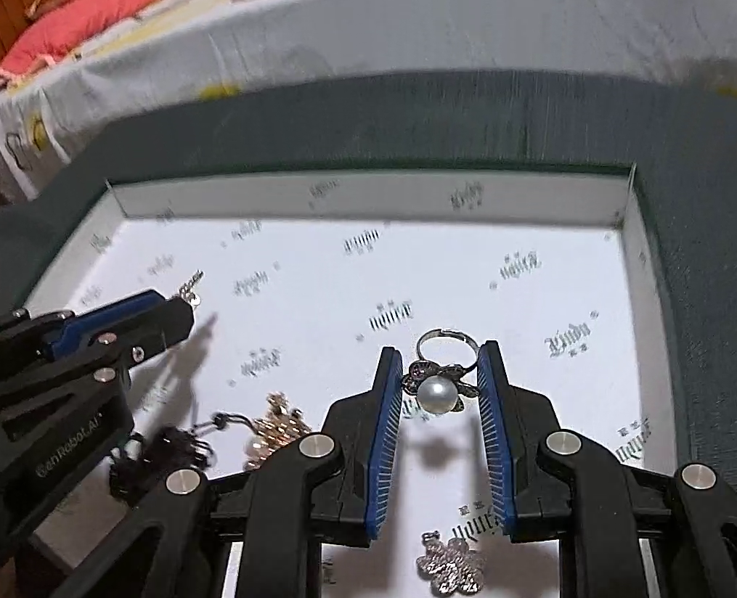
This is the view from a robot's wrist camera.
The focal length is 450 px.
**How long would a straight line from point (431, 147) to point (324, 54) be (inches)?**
~8.2in

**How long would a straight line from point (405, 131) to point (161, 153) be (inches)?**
~10.1in

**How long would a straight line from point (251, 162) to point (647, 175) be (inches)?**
~11.4in

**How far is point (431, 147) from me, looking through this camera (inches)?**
~11.6in

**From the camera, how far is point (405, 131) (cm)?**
~31.5cm

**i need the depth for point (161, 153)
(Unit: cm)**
~40.2cm

